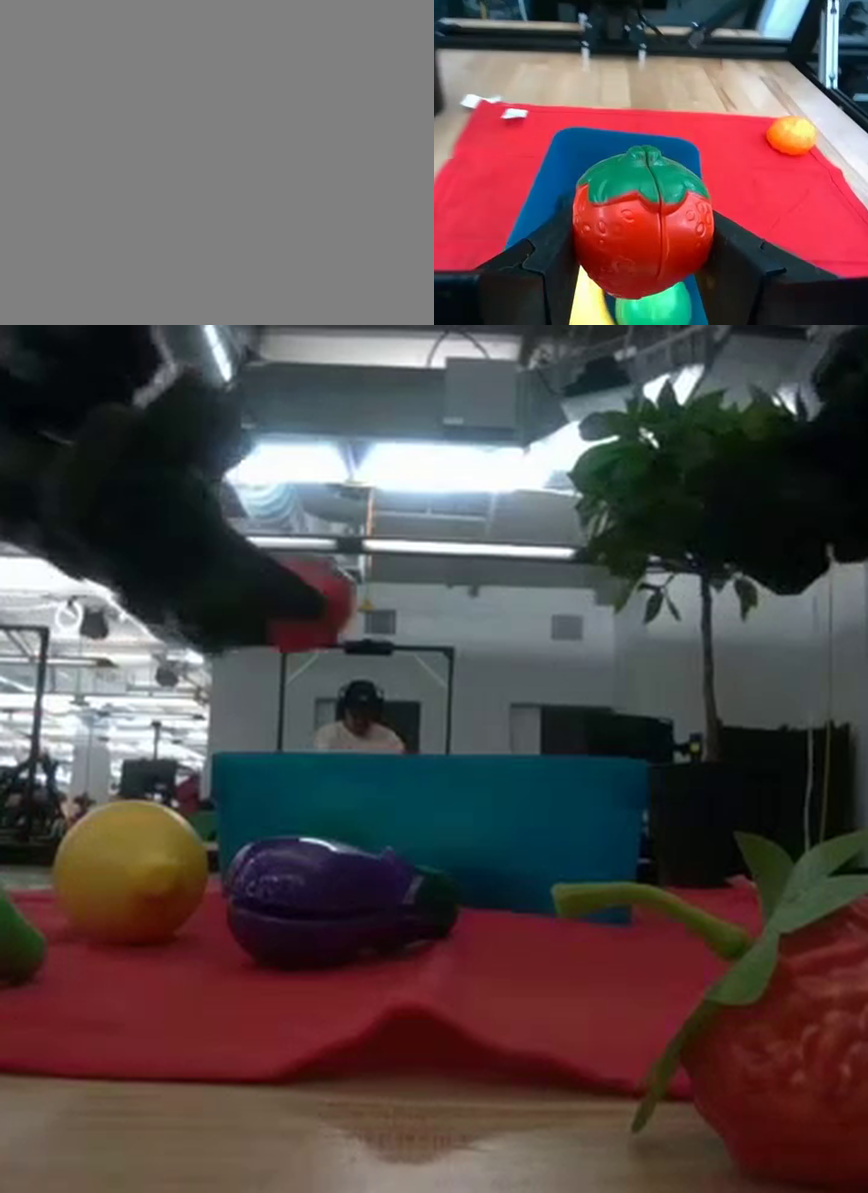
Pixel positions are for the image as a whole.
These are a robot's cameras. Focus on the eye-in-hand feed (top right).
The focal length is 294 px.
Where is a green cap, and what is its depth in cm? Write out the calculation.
Location: (656, 307)
Endpoints: (616, 303), (690, 303)
Span in the image = 690 - 616 = 74 px
True span: about 4.5 cm
Depth = focal length * true span / span in the image = 294 * 4.5 / 74 = 17.9 cm
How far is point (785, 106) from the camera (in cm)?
45.0
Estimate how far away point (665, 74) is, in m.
0.514
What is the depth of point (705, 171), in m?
0.328
